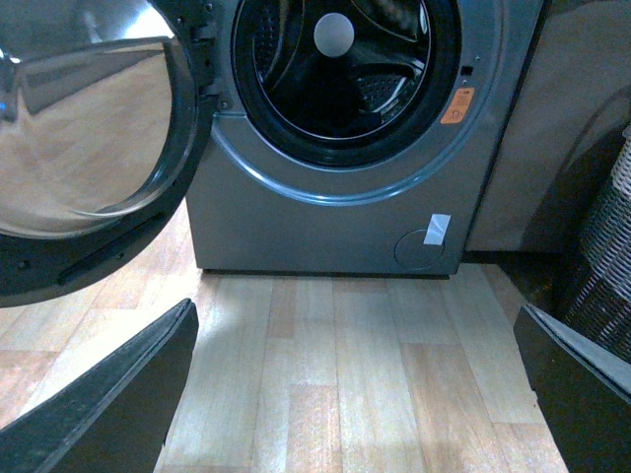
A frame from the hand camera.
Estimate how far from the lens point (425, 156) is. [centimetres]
78.0 centimeters
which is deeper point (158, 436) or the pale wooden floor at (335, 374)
the pale wooden floor at (335, 374)
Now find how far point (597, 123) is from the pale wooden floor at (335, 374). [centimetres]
70.2 centimeters
